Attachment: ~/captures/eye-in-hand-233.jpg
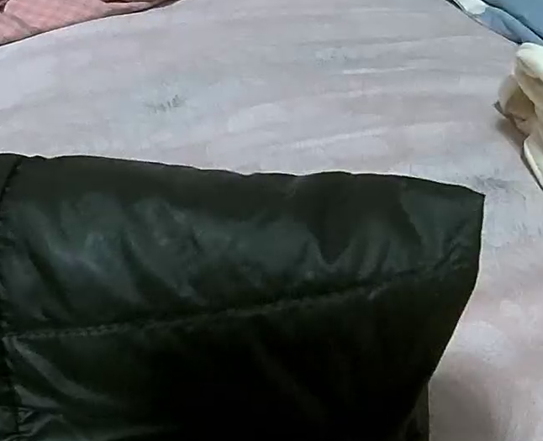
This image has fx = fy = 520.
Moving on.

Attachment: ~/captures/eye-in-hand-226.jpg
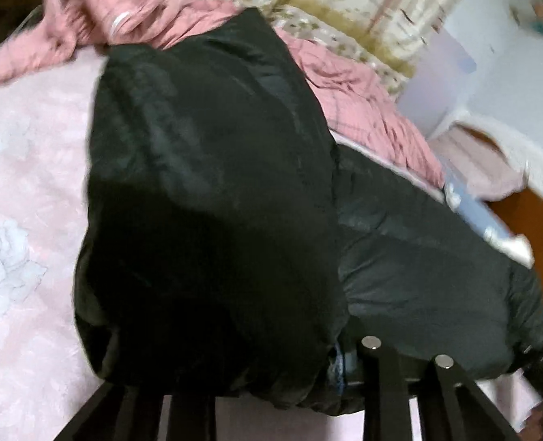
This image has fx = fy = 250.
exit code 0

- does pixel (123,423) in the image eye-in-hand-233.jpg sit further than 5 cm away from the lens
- Yes
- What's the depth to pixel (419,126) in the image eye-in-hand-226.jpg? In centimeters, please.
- Approximately 135.1 cm.
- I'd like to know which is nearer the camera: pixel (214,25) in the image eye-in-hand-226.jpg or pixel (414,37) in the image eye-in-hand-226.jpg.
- Pixel (214,25) in the image eye-in-hand-226.jpg.
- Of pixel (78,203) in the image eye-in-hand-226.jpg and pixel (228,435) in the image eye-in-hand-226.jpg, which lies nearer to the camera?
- Pixel (228,435) in the image eye-in-hand-226.jpg, it seems.
